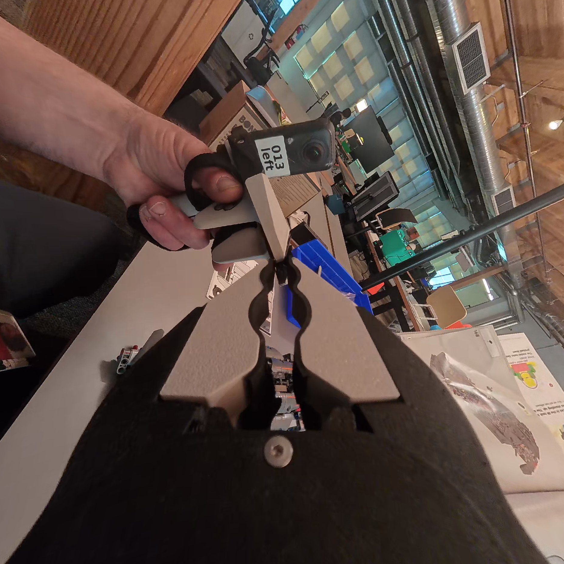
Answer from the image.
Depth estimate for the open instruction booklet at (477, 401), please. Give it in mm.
I'd estimate 402mm.
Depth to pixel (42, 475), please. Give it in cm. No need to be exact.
Approximately 18cm.
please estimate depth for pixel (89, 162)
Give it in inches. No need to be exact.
It's roughly 8in from the lens.
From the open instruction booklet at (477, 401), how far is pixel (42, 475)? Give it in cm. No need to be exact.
Close to 55cm.
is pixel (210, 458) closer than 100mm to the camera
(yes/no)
yes
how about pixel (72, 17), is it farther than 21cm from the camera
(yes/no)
yes
